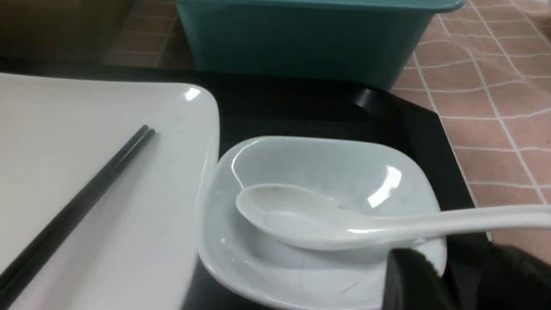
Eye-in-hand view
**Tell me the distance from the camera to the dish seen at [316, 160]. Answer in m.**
0.303 m.

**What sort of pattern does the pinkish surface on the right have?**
It has a grid of pale lines crossing over a pinkish-brown background.

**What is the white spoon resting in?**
A small white bowl

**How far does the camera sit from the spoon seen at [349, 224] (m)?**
0.284 m.

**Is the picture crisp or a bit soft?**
A bit soft

